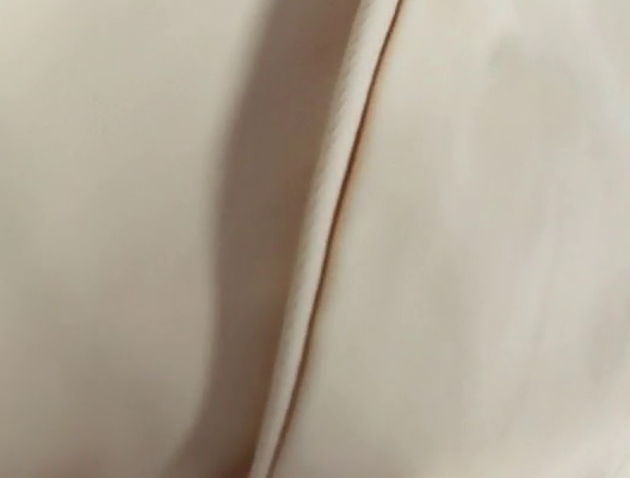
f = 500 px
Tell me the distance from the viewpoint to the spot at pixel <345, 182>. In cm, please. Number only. 8.9
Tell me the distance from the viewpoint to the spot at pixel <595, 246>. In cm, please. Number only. 11.0
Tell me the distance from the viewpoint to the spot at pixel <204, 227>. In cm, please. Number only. 8.3
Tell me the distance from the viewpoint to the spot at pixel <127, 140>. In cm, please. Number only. 7.7
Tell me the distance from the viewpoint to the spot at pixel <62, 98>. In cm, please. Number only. 7.2
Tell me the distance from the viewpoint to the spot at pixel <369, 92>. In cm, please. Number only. 8.9
